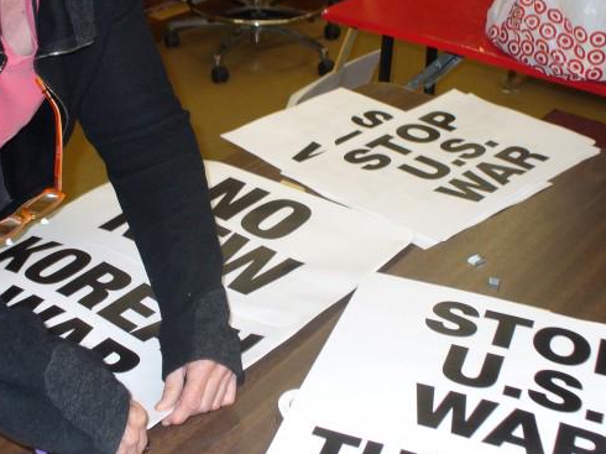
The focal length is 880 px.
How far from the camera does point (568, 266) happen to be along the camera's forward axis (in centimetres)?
102

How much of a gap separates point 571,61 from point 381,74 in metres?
0.58

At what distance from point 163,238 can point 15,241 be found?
0.66 feet

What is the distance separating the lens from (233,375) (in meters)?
0.83

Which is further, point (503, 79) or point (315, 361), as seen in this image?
point (503, 79)

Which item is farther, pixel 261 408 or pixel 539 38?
pixel 539 38

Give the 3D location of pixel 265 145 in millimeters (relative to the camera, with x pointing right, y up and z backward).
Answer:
(-53, 115, -1240)

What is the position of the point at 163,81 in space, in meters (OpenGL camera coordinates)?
(-0.17, 0.17, -1.05)

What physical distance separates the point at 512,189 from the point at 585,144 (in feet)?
0.68

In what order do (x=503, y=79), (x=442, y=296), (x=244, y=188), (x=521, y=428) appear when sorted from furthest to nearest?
(x=503, y=79)
(x=244, y=188)
(x=442, y=296)
(x=521, y=428)

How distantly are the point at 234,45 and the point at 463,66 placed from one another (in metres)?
0.93

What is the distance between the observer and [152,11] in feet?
12.6

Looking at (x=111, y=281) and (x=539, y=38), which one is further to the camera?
(x=539, y=38)

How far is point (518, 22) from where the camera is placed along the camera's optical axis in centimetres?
165

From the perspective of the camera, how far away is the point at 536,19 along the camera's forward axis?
5.33 feet

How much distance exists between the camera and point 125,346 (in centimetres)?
88

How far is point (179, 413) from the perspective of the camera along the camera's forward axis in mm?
790

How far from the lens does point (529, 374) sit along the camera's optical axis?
33.6 inches

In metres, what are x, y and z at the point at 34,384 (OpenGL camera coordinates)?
(-0.22, -0.13, -0.72)

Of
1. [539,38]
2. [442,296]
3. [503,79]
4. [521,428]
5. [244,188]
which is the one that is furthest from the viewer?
[503,79]

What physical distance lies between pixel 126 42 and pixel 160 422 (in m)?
0.45

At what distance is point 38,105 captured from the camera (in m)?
1.06

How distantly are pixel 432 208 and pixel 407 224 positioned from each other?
51 millimetres
